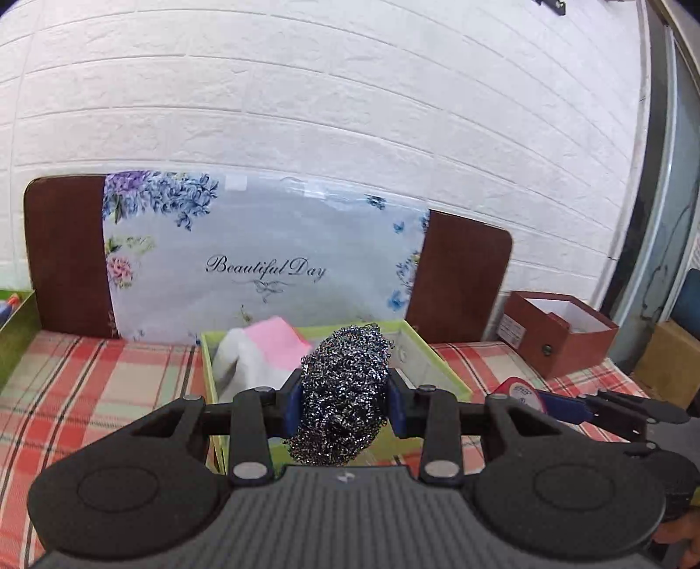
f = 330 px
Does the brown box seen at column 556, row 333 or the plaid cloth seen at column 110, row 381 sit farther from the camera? The brown box
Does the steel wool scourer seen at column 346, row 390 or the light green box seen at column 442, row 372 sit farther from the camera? The light green box
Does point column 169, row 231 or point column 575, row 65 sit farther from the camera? Point column 575, row 65
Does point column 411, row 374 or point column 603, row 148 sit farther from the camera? Point column 603, row 148
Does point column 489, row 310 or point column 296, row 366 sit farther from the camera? Point column 489, row 310
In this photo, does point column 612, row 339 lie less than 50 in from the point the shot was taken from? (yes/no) Yes
